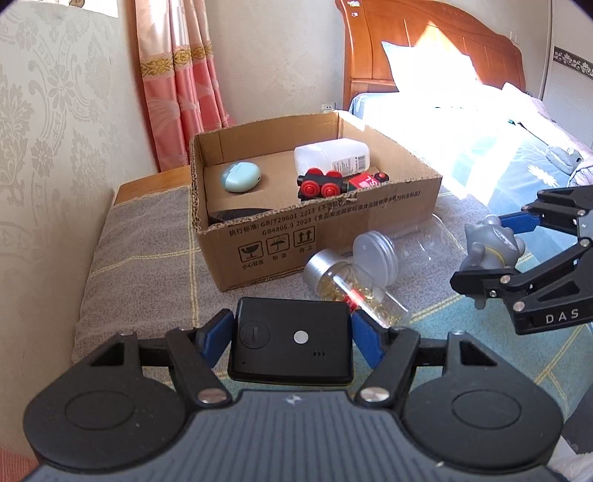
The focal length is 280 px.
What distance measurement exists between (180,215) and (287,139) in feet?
0.703

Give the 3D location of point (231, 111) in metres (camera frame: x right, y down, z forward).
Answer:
(-0.317, -0.705, 1.257)

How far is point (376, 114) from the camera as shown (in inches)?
43.10

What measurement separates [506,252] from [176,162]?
90.2 centimetres

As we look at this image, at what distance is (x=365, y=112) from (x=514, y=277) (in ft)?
4.085

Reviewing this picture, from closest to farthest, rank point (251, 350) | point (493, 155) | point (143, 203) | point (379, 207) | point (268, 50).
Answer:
point (251, 350)
point (379, 207)
point (143, 203)
point (493, 155)
point (268, 50)

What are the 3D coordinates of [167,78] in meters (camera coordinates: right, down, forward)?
(-0.363, -0.494, 0.620)

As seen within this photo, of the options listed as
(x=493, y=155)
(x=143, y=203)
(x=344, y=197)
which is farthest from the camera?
(x=493, y=155)

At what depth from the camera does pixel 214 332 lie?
4.36 inches

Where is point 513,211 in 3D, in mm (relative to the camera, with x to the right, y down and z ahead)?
(587, -103, 559)

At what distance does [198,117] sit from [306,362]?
2.898 feet

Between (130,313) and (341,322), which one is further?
(130,313)

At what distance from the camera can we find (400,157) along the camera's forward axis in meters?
0.318

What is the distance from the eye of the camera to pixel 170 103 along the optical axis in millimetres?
678

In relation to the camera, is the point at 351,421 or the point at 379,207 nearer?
the point at 351,421

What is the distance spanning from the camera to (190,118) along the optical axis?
75.1 cm

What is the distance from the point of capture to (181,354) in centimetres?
7.8

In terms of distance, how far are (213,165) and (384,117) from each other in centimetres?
93.0

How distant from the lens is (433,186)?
26.0 cm

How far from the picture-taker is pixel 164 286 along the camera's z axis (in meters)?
0.257

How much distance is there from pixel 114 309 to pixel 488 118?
1676 millimetres

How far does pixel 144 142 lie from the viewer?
0.681 meters

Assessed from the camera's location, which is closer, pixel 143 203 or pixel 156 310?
pixel 156 310
